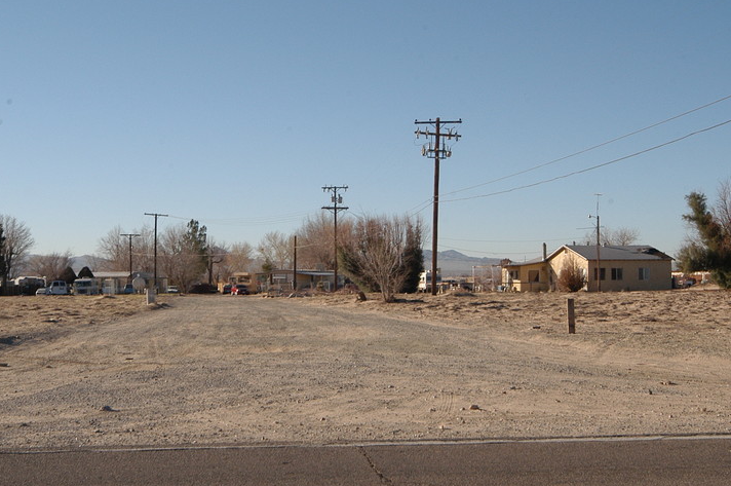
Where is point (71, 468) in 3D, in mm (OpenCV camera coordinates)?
(-2804, 2149, 7842)

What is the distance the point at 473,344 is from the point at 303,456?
15932 millimetres

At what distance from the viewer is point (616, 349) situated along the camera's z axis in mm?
21667

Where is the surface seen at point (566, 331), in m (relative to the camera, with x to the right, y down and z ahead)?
(6.67, 2.94, 27.01)

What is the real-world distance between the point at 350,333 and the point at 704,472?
69.4 ft

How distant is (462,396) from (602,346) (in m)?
10.4

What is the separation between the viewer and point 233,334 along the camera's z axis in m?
28.5

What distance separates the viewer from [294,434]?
9.73 m

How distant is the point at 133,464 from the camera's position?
799 cm

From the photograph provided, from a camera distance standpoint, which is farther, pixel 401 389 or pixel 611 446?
pixel 401 389

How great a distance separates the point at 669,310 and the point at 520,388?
22.2m

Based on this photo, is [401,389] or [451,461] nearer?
[451,461]

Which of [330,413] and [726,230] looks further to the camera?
[726,230]

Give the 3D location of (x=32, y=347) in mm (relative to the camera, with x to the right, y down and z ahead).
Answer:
(-9688, 3060, 24047)

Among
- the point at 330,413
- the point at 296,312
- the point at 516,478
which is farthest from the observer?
the point at 296,312

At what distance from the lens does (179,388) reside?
47.1 feet

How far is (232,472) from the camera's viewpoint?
763 cm

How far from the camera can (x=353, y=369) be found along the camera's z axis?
17.2m

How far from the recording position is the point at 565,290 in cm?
6475

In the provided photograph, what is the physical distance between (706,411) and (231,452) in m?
6.76

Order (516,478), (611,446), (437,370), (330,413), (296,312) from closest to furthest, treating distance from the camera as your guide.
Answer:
(516,478)
(611,446)
(330,413)
(437,370)
(296,312)

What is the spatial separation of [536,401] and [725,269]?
45635 mm

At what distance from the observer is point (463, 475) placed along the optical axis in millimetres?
7423
